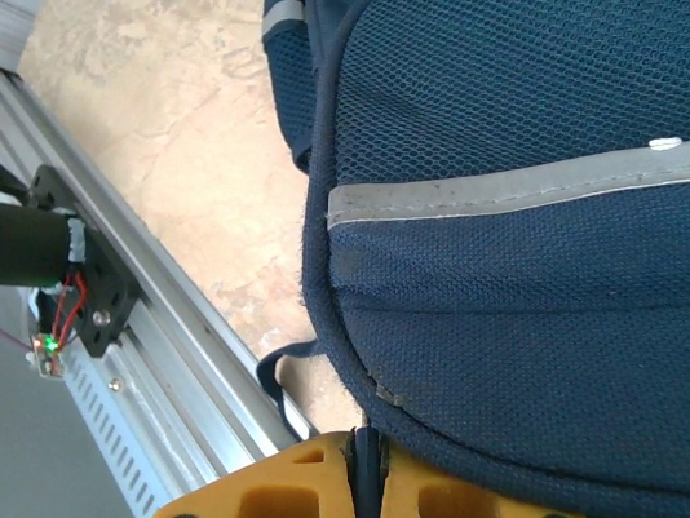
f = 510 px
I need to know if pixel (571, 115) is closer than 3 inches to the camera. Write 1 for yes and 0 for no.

0

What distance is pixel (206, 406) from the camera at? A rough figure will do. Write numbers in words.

thirteen inches

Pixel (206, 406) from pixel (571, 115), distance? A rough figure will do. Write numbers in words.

eleven inches

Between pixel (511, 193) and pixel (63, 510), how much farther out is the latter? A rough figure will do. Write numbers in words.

twelve inches

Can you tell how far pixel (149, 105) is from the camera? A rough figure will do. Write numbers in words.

fifteen inches

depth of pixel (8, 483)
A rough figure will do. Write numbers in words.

eighteen inches

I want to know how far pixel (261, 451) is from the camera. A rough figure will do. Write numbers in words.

eleven inches

